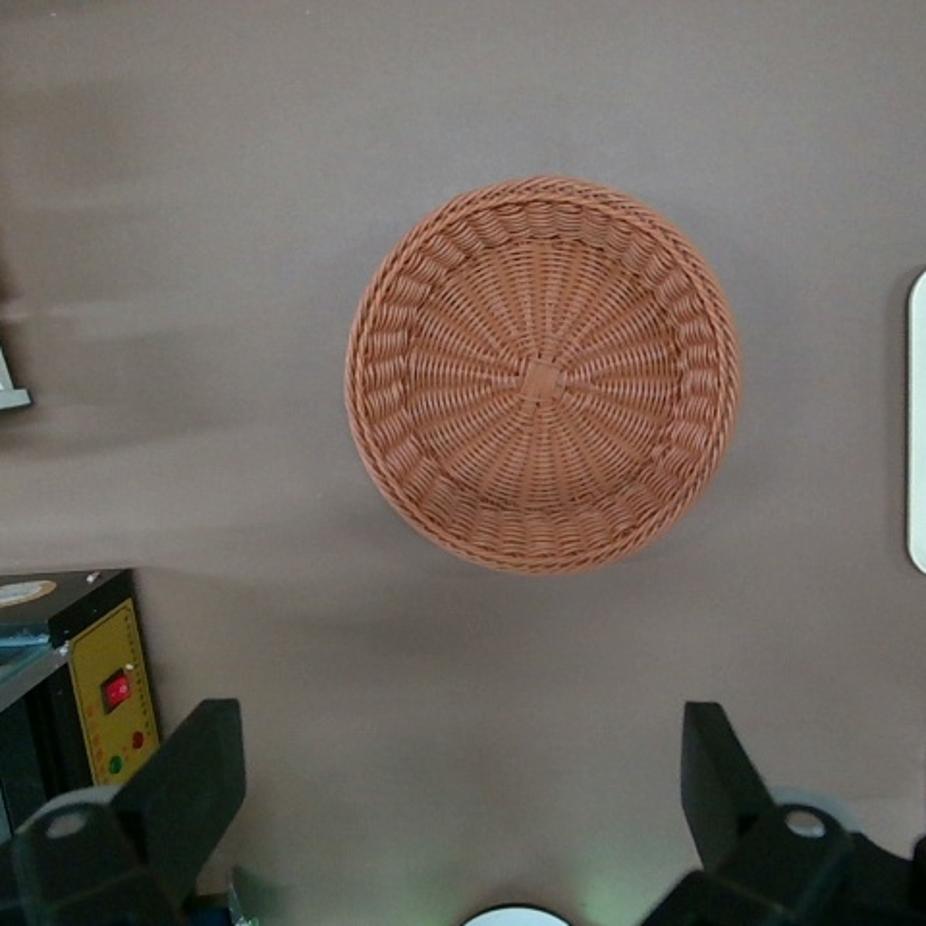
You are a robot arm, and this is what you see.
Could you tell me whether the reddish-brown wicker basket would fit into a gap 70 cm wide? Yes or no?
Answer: yes
